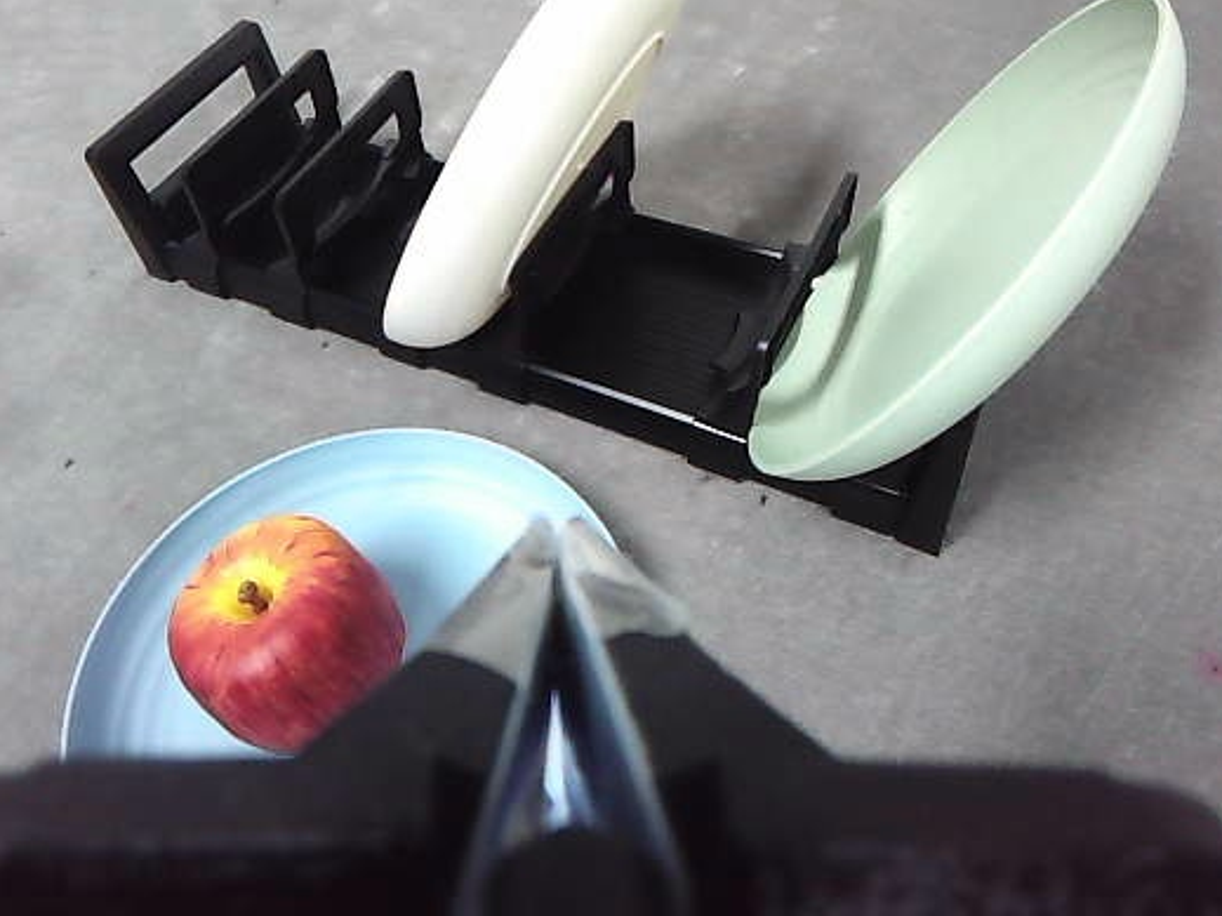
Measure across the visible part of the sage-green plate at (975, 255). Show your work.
Real size ≈ 17.0 cm
Edges: (782, 475), (1177, 26)
Apparent size = √((1177 - 782)² + (475 - 26)²) = 598 px
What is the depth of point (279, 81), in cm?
52.7
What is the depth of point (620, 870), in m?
0.07
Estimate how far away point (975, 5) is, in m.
0.61
